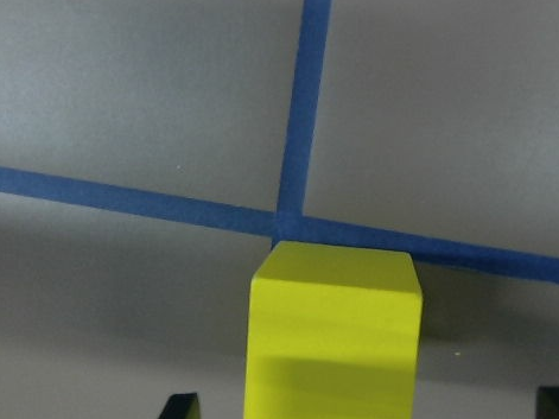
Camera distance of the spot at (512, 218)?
192 mm.
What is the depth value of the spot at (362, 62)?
Estimated at 193 mm.
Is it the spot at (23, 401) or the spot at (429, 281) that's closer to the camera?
The nearer one is the spot at (429, 281).
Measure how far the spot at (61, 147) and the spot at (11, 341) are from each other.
About 83 mm apart.
